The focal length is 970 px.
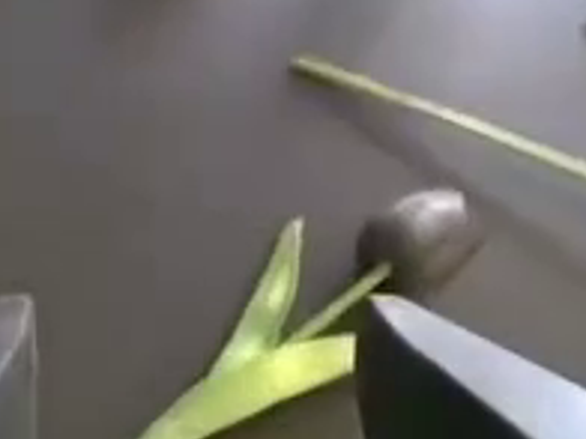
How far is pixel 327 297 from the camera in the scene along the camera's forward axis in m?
0.370

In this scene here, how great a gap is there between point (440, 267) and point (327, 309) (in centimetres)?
4.3

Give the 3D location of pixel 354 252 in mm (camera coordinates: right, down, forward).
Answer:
(22, 12, 385)

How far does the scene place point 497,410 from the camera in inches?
3.18

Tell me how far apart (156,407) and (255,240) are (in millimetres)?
79

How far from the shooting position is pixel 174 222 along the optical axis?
0.365 metres

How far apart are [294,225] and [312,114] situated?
0.195 ft

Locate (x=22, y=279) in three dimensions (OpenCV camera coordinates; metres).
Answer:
(-0.095, 0.021, 0.332)

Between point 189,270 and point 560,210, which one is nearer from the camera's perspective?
point 189,270

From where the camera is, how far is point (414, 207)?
1.205 feet

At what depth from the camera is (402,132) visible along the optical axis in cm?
42.6

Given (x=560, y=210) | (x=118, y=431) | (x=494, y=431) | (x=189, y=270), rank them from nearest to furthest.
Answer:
(x=494, y=431) < (x=118, y=431) < (x=189, y=270) < (x=560, y=210)

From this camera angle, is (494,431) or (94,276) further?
(94,276)

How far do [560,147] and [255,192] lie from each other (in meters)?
0.149

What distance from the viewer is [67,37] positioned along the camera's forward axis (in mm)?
392

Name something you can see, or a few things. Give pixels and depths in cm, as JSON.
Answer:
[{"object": "dark-headed tulip", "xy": [423, 240], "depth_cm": 35.8}]

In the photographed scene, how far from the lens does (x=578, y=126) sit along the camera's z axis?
0.463 metres

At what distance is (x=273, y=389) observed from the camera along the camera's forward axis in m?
0.328
